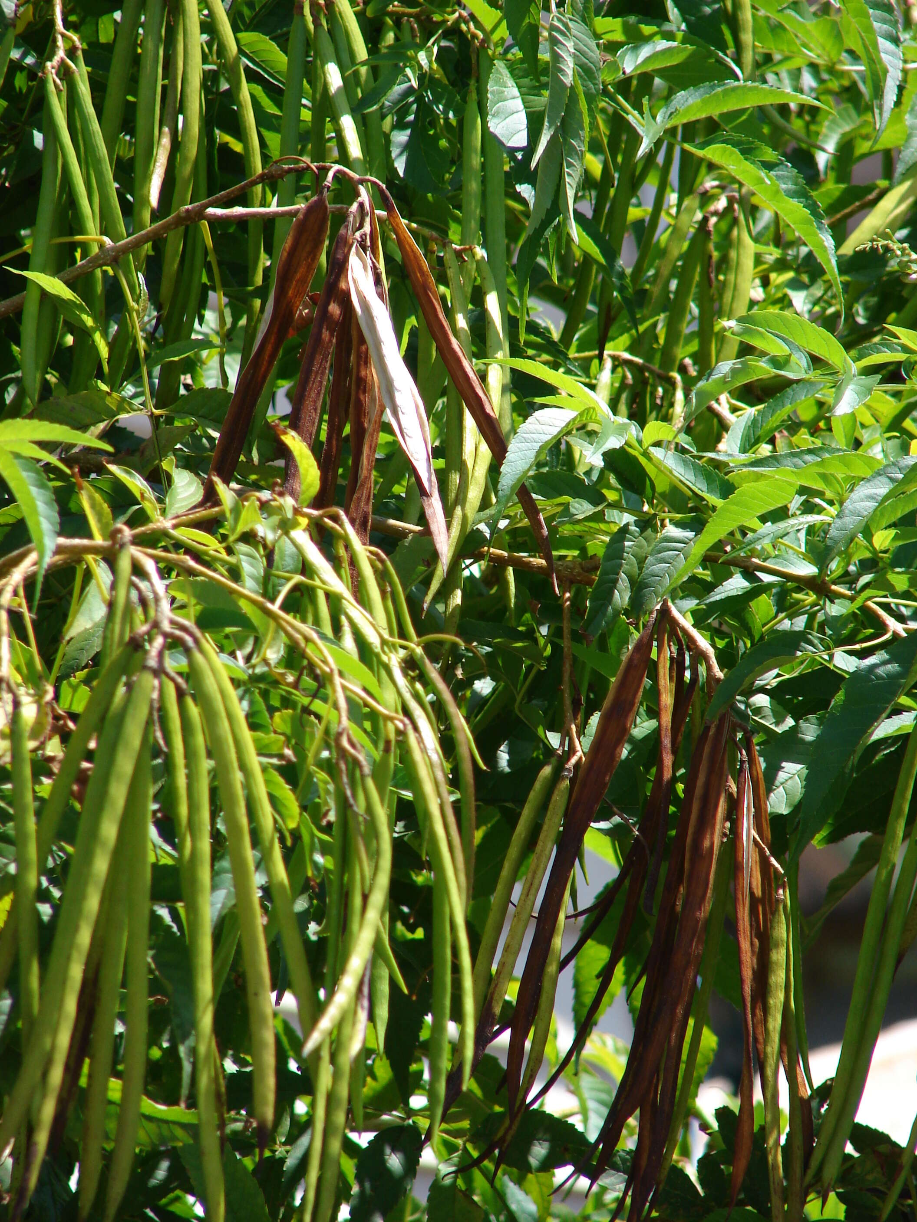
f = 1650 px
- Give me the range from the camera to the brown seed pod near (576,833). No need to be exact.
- Approximately 63 centimeters.
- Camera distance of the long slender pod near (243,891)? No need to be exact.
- Roughly 48 centimeters from the viewpoint.
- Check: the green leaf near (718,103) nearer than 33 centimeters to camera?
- no
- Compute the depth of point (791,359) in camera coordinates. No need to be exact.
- Close to 72 centimeters.
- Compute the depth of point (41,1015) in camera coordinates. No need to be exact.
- It's roughly 47 centimeters from the lens.
